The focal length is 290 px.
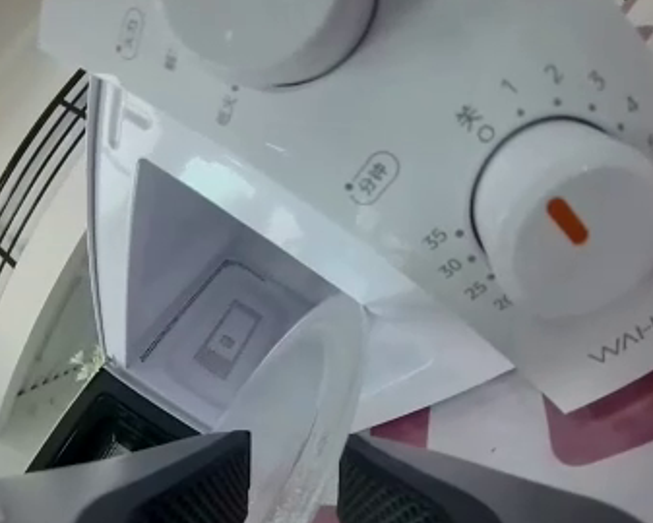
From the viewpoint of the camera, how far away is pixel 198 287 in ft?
1.319

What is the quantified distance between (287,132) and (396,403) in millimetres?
167

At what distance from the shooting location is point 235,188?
0.375 feet

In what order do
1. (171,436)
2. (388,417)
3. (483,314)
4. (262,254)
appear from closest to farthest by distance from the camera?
1. (483,314)
2. (388,417)
3. (171,436)
4. (262,254)

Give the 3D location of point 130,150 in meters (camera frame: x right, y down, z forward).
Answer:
(-0.087, -0.054, 0.114)

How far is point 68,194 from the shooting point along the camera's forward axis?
1.846 meters

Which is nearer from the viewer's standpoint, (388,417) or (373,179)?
(373,179)

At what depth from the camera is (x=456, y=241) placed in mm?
71

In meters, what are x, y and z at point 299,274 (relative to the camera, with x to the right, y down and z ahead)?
(-0.044, 0.020, 0.475)

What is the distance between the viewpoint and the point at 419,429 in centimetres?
17.6

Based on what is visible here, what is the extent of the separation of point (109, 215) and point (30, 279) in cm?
294.3

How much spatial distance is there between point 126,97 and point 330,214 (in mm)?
105

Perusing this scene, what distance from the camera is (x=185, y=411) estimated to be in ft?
0.942

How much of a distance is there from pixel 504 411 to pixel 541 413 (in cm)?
2.2

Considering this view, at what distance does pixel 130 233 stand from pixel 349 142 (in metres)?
0.141

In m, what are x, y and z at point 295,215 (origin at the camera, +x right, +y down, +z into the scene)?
(-0.012, -0.018, 0.114)

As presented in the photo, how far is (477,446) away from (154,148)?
21.8 centimetres

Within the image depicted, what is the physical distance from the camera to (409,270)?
0.079m

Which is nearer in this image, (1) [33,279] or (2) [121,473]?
(2) [121,473]

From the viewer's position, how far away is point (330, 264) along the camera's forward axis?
0.123 m

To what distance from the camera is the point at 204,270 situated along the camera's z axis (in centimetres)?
40.3

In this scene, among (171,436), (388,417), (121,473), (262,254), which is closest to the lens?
(121,473)

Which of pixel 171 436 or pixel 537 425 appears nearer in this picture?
pixel 537 425
